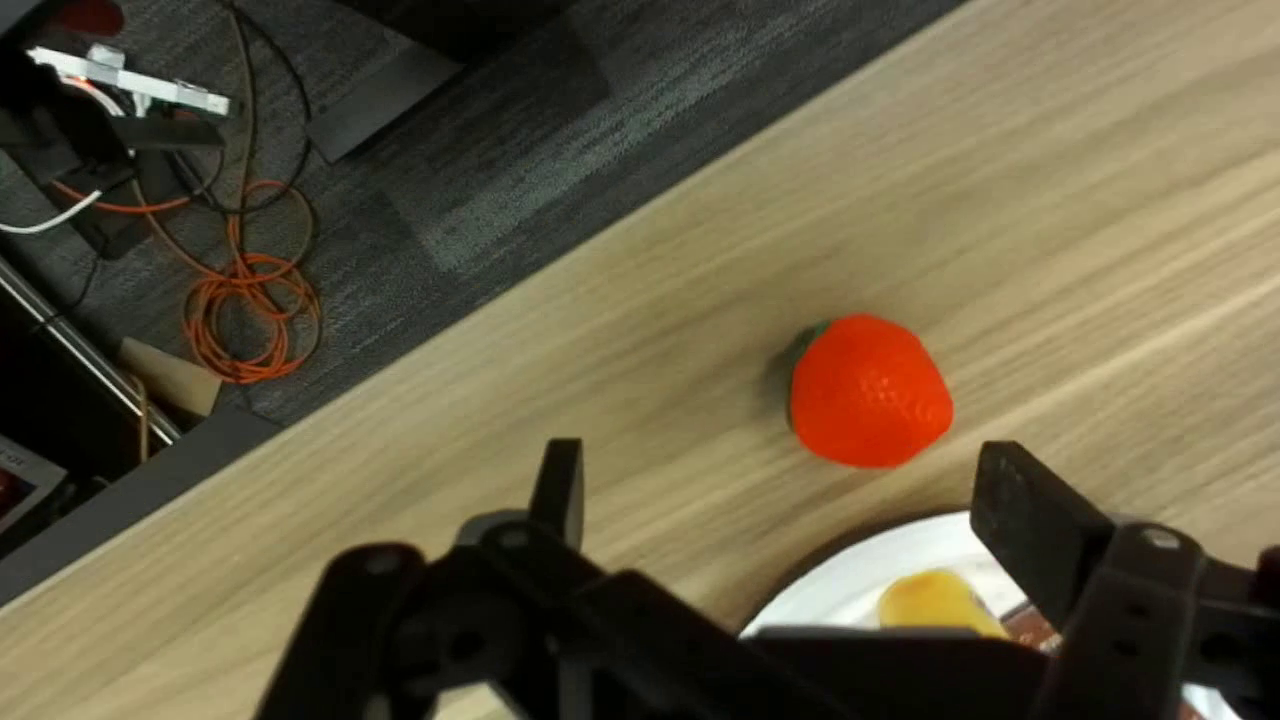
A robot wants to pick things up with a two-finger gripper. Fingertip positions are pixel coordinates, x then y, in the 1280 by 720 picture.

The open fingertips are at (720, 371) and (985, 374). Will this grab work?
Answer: Yes

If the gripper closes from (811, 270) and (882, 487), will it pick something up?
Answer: Yes

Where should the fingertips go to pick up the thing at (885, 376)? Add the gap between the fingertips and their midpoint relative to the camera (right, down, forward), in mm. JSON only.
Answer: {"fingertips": [[773, 456], [930, 304]], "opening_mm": 68, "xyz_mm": [66, 6, 234]}

